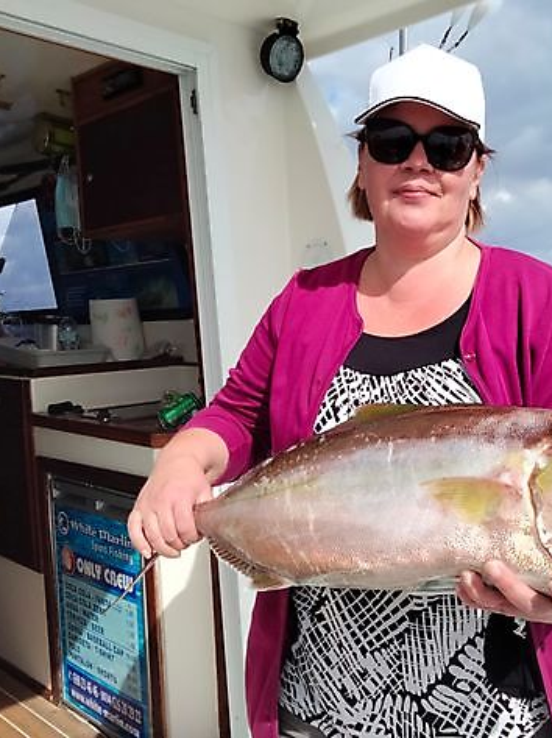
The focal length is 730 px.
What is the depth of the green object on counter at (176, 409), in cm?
282.0
